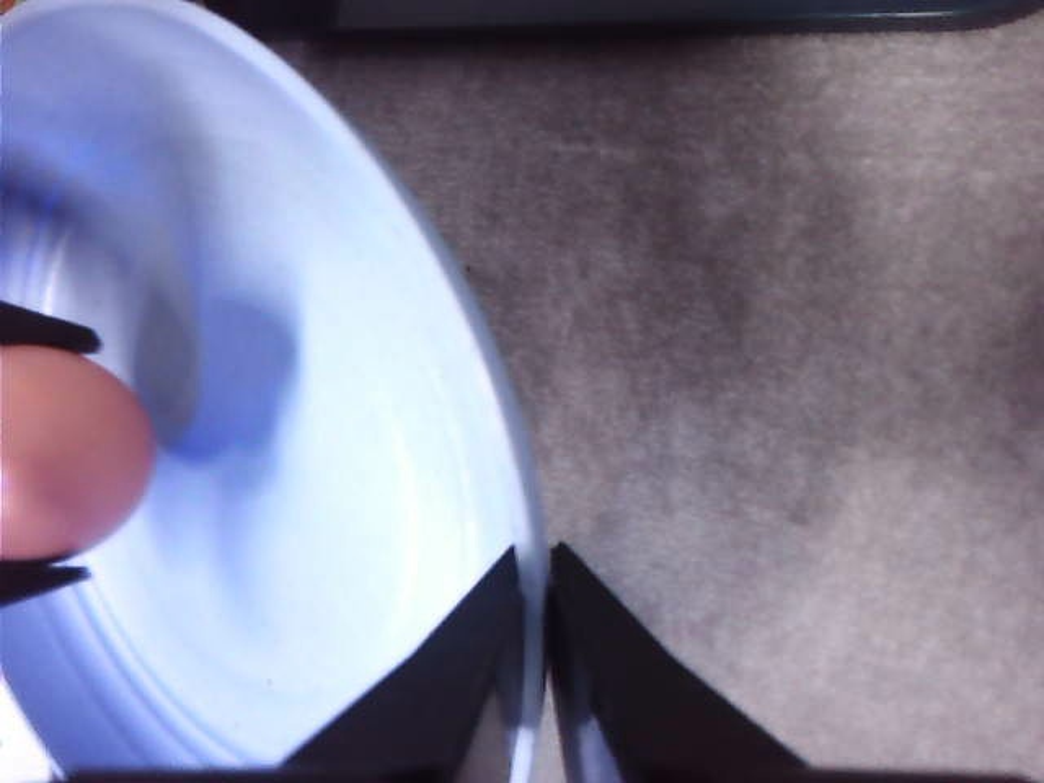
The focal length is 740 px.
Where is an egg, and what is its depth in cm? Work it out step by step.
Pixel: (77, 444)
Edges: (77, 354), (77, 550)
Apparent size = 550 - 354 = 196 px
Real size ≈ 4.1 cm
Depth = focal length · real size / apparent size = 740 · 4.1 / 196 = 15.5 cm
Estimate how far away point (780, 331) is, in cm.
16.1
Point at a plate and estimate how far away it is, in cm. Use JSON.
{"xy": [198, 211], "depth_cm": 15.9}
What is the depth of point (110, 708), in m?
0.188
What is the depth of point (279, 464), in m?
0.168
